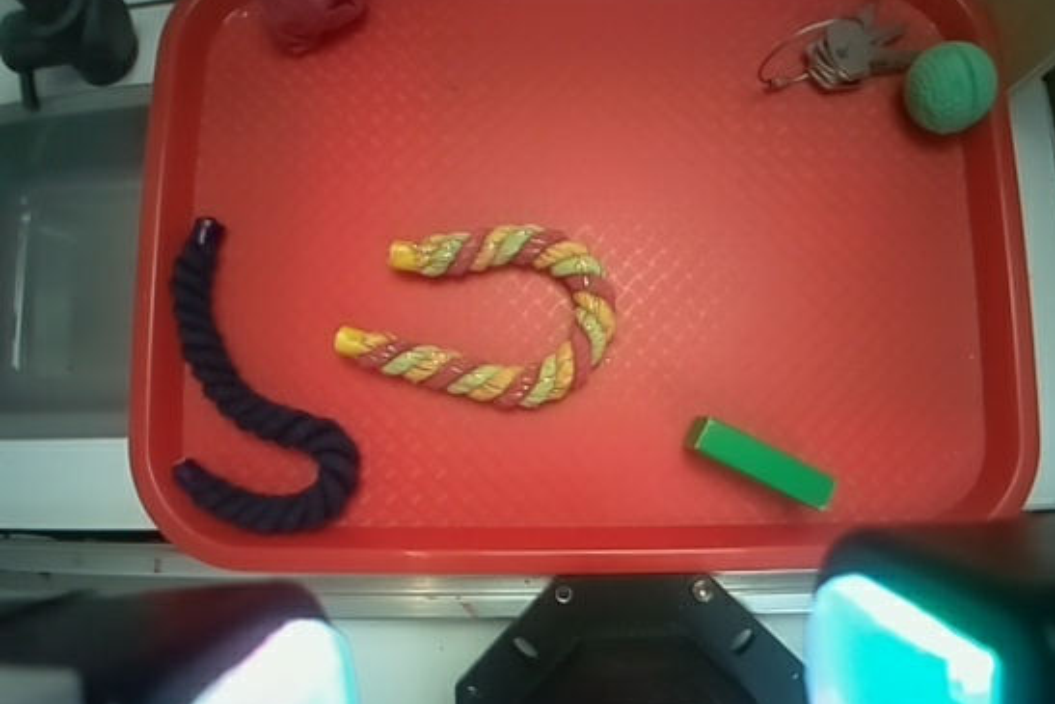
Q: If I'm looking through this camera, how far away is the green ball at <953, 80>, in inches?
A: The depth is 10.7 in.
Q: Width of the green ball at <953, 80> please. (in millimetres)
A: Just about 39 mm.
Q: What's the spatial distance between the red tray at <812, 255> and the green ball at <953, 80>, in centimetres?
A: Somewhere around 9.8 cm.
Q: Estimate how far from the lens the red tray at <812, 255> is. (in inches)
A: Roughly 11.9 in from the viewpoint.
